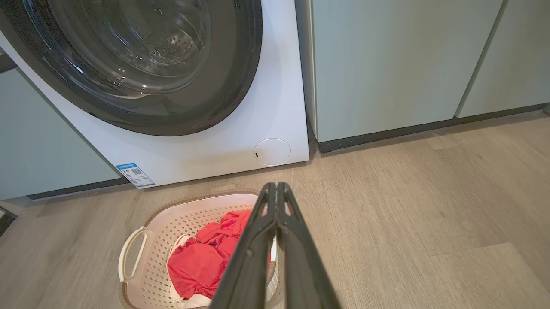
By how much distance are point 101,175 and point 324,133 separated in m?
0.74

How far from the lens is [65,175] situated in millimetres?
683

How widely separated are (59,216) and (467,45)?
1.39 metres

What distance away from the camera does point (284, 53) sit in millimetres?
449

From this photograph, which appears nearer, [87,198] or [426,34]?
[426,34]

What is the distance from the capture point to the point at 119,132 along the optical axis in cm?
56.2

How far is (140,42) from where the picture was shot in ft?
1.44

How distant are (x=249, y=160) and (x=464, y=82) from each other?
0.63m

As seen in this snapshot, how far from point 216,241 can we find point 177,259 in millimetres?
96

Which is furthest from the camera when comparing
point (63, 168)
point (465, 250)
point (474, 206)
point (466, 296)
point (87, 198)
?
point (87, 198)

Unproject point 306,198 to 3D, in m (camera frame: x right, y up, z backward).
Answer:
(0.095, -0.133, -0.612)

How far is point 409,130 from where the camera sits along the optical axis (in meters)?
0.65

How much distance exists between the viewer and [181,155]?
63.0cm

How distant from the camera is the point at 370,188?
59.7 cm

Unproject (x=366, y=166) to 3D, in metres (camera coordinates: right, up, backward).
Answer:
(0.289, -0.042, -0.654)

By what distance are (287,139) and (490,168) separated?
22.46 inches

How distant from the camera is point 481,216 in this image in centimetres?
47.9

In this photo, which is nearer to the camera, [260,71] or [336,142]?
[260,71]

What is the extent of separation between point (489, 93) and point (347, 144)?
1.380 ft

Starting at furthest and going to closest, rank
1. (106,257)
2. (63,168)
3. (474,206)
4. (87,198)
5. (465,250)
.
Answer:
(87,198), (63,168), (106,257), (474,206), (465,250)

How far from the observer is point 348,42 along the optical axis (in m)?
0.46

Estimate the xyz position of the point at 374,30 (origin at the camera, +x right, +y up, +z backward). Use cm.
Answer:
(21.6, 26.3, -44.4)

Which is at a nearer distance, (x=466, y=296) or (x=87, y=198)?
(x=466, y=296)
